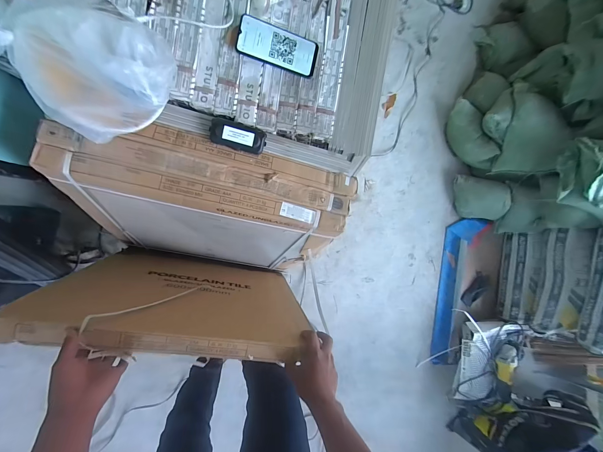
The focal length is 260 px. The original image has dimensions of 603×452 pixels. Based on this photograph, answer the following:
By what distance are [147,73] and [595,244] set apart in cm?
174.1

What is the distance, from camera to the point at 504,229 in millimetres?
1410

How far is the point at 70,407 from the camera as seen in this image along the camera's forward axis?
383 millimetres

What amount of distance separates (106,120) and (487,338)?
1601 mm

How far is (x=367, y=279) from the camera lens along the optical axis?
1253 millimetres

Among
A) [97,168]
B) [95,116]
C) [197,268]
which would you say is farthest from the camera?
[197,268]

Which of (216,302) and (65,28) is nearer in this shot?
(65,28)

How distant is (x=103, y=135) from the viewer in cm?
45.2

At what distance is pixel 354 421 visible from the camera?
4.108ft

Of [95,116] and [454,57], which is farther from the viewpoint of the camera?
[454,57]

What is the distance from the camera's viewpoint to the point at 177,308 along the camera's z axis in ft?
1.973

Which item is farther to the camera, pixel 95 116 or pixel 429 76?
pixel 429 76

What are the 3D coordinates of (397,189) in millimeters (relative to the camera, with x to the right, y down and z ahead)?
(463, -179, 1281)

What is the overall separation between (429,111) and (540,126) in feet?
1.446

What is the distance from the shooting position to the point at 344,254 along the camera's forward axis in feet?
3.971

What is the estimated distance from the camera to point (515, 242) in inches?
54.62

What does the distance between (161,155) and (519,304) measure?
166.9cm

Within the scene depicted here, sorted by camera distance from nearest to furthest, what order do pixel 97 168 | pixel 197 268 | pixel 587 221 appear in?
pixel 97 168
pixel 197 268
pixel 587 221

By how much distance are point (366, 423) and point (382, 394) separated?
153 mm

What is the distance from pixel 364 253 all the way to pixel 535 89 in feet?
3.905

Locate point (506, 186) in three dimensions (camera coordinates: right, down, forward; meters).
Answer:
(0.972, -0.190, 1.254)

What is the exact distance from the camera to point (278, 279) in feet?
3.190

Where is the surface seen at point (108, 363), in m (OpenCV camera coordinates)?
(-0.356, 0.254, 0.485)
